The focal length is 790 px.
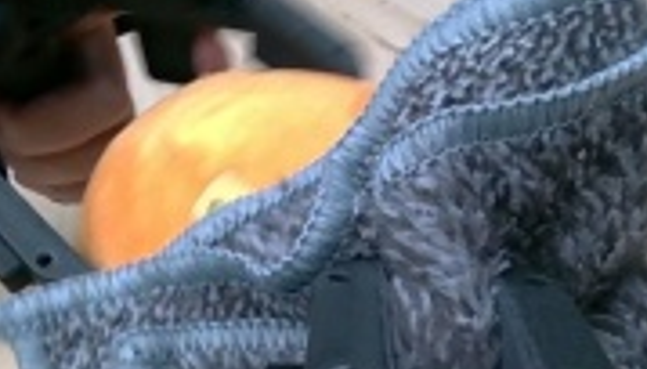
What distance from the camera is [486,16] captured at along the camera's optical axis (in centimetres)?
9.8

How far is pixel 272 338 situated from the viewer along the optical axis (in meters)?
0.099

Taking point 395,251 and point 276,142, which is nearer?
point 395,251

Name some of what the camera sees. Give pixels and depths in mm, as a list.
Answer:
- ball (207, 146): 154 mm
- cloth (493, 211): 95 mm

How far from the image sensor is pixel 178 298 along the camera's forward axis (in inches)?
4.26

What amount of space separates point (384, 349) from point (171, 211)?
8.3 centimetres

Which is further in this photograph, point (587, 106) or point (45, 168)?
point (45, 168)

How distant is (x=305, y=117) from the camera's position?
0.501 feet

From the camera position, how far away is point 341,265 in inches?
3.78

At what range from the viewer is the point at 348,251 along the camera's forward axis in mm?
100

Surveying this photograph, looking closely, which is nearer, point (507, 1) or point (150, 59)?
point (507, 1)

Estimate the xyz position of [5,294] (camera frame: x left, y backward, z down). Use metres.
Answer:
(0.133, -0.332, 0.047)

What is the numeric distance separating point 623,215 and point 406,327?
0.105 feet

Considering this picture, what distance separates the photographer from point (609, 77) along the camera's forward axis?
95mm

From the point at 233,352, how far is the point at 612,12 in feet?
0.207

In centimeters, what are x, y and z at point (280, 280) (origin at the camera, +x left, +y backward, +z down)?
(0.6, -10.4, 1.3)

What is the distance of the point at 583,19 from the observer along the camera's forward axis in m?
0.097
